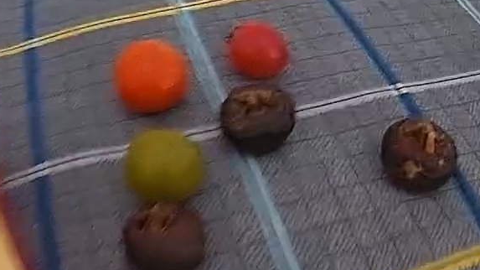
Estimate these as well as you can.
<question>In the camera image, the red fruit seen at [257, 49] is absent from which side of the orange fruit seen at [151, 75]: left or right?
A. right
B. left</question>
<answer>B</answer>
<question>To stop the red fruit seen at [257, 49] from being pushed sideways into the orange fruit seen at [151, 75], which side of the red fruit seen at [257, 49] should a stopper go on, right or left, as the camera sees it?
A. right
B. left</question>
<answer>B</answer>
